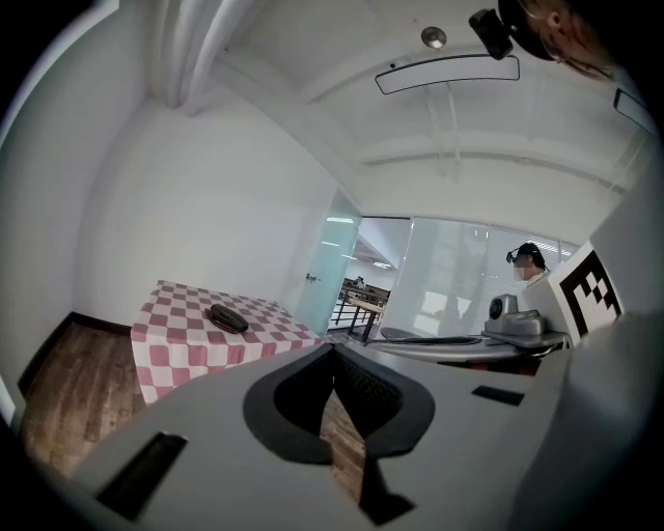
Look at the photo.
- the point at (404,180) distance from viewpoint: 2.39 m
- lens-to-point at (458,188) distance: 1.84 m
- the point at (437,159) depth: 2.08 m
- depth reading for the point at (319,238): 2.15 m
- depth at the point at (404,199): 2.34 m
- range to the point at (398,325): 2.03 m
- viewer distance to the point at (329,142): 2.15 m
